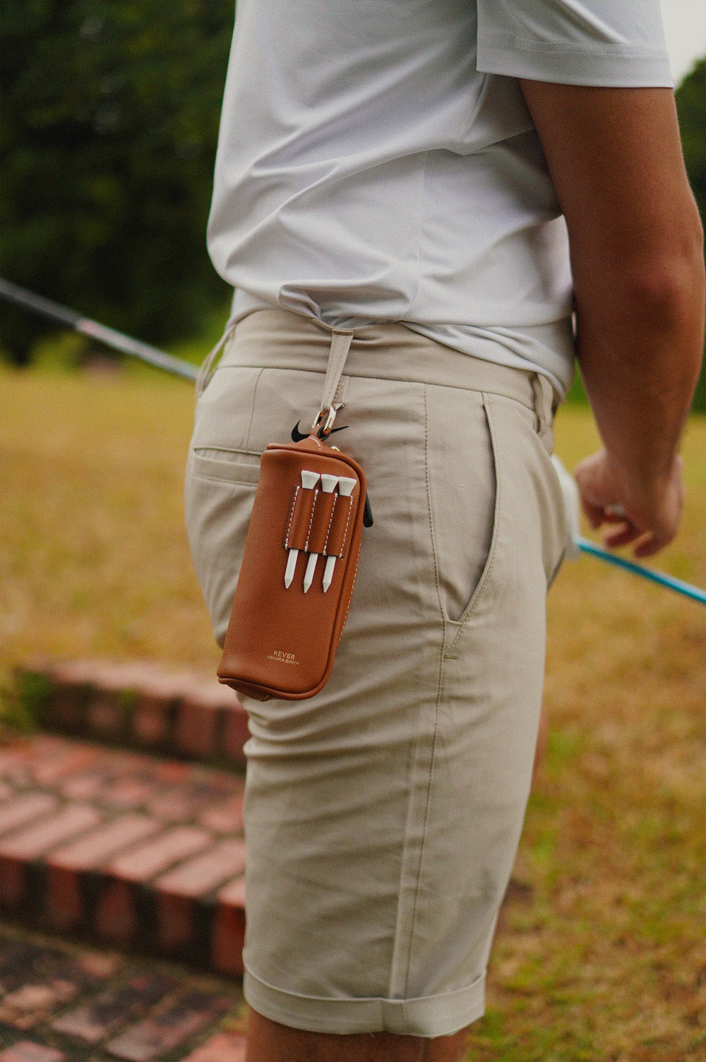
the rolled cuff on shorts at (x=368, y=1010) / the khaki shorts at (x=398, y=682) distance: 10.0 inches.
the khaki shorts at (x=398, y=682) z-depth: 44.6 inches.
distance camera to the rolled cuff on shorts at (x=368, y=1010): 46.0 inches.
camera-to-red brick at (x=113, y=1008) distance: 73.1 inches.
direct distance the red brick at (x=113, y=1008)–the point at (x=662, y=294): 45.4 inches.
